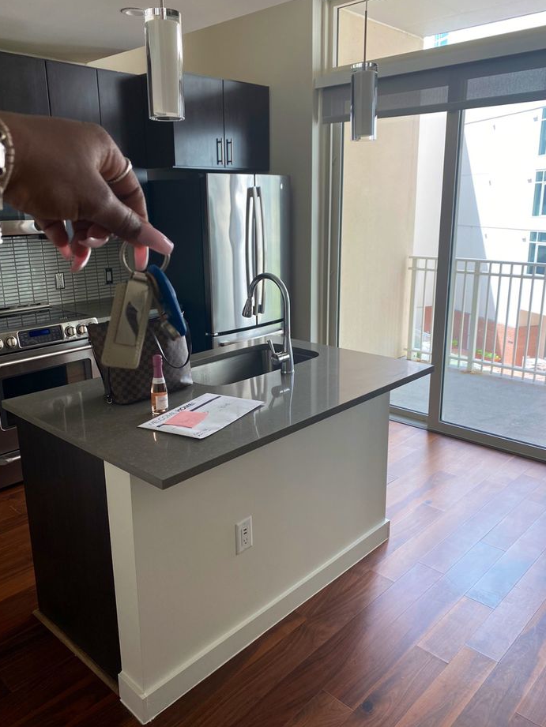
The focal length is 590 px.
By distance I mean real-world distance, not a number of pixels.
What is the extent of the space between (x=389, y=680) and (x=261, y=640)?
0.48m

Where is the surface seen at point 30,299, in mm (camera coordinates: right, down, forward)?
(-1617, -427, 3935)

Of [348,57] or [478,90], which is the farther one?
[348,57]

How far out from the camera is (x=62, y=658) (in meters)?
2.15

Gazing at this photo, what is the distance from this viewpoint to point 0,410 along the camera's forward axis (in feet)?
10.8

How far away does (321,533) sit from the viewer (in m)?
2.50

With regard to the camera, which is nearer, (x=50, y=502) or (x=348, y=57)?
(x=50, y=502)

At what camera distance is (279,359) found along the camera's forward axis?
247cm

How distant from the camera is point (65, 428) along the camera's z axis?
6.18ft

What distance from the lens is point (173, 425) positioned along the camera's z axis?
1906 millimetres

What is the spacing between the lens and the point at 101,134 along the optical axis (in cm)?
62

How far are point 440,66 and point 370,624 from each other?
10.1ft

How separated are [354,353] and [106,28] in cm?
210

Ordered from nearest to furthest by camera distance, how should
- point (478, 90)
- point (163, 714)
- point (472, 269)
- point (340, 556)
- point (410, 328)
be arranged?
point (163, 714)
point (340, 556)
point (478, 90)
point (472, 269)
point (410, 328)

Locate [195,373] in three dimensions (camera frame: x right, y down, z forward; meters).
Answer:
(-0.35, 0.05, 2.64)

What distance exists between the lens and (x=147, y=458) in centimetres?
168

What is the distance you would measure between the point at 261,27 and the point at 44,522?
3739 mm

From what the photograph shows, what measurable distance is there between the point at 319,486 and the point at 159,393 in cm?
80

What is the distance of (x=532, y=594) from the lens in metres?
2.50

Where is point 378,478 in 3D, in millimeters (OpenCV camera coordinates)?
(495, 539, 2784)

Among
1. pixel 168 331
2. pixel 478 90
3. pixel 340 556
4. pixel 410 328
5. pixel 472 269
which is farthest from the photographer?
pixel 410 328

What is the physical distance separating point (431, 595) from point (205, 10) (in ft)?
9.20

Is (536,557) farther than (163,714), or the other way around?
(536,557)
